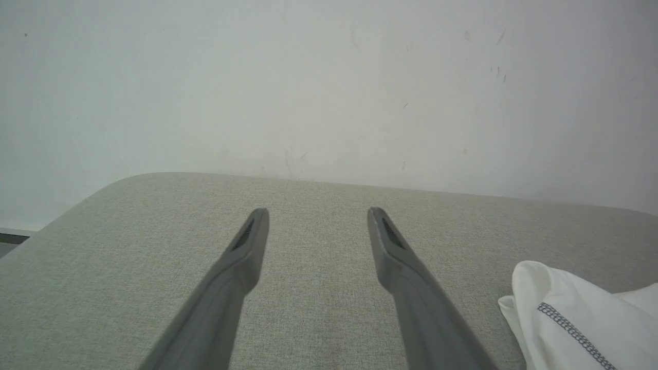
<question>Along the viewing direction, how far away is point <497, 116>? Roughly is fine. Tell me briefly.</question>
<answer>Somewhere near 52 cm.</answer>
<question>What depth would a depth sensor at the camera report for point <291, 300>? Roughly is fine. Answer in a sentence.</question>
<answer>The camera is 22 cm from point <291, 300>.</answer>
<question>Would you say point <129, 136> lies more than 40 cm from where the camera is? Return a boolean.</question>
<answer>True</answer>
